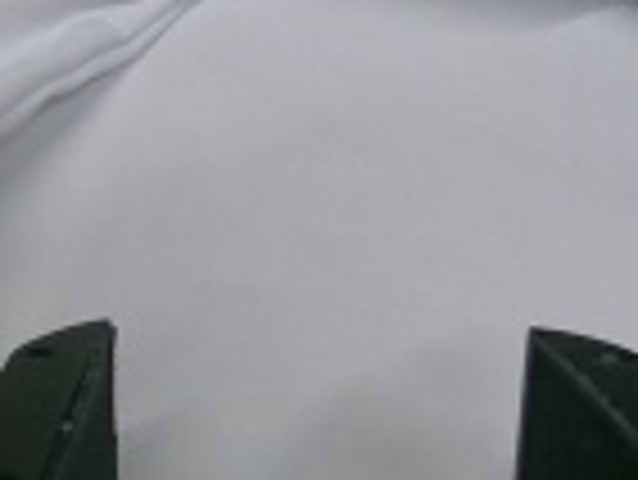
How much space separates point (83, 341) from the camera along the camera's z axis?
92 millimetres

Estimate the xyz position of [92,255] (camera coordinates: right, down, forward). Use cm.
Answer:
(-2.7, 0.2, 11.4)

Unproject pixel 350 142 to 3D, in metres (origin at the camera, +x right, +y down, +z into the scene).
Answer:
(0.004, -0.014, 0.143)

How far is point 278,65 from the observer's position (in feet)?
0.502

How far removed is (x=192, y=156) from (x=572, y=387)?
63mm

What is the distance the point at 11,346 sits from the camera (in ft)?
0.331

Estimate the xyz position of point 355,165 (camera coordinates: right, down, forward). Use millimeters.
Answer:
(5, -10, 140)

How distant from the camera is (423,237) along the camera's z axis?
132mm

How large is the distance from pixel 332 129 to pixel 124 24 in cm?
3.6

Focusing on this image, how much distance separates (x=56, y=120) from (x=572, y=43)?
3.58 inches

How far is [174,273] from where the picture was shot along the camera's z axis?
115 millimetres

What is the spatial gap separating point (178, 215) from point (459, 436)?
4.4cm

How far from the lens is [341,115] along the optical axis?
14.7 cm

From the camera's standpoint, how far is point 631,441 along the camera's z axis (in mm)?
80

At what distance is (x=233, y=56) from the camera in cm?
15.2

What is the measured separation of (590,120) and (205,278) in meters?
0.077

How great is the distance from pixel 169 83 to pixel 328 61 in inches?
1.07

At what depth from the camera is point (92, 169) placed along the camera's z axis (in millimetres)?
125
